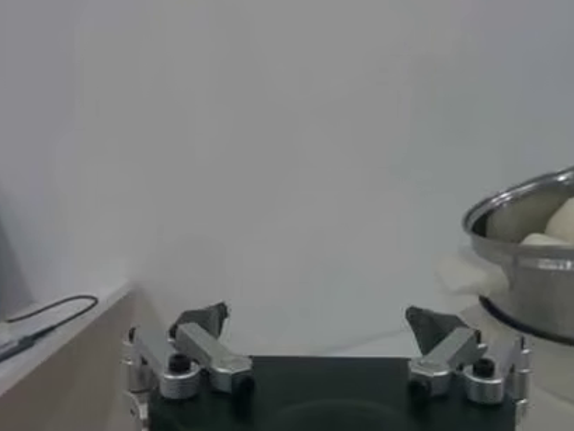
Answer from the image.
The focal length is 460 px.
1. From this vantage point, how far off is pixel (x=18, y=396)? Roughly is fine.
Roughly 33 inches
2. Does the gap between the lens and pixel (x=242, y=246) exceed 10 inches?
Yes
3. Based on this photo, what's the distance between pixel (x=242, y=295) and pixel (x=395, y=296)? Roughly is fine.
Roughly 10 inches
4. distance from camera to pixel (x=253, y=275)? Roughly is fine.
Roughly 30 inches
